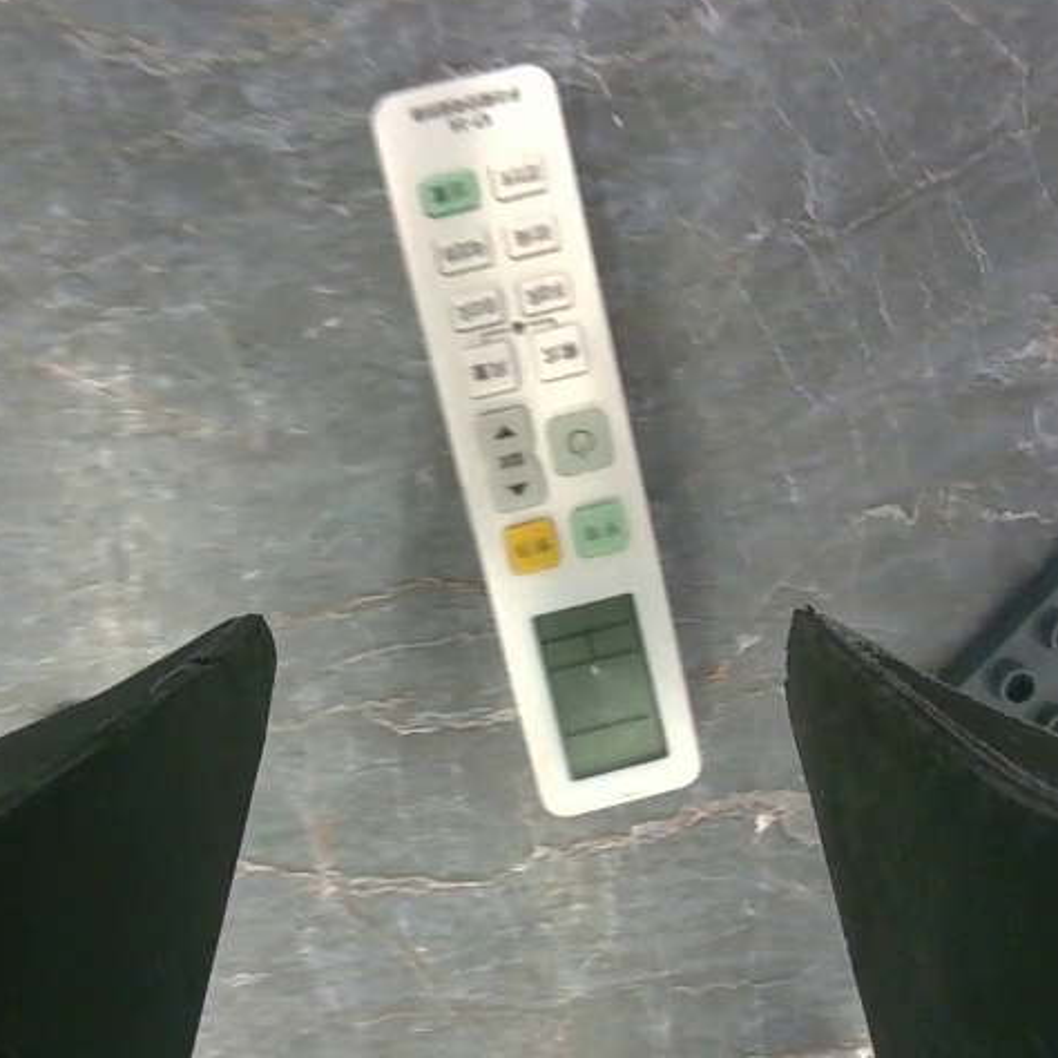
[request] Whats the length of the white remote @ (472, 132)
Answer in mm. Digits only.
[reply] 149
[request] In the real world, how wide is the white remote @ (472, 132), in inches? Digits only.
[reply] 1.4
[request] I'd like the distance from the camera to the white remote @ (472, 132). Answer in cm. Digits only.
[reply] 18.0
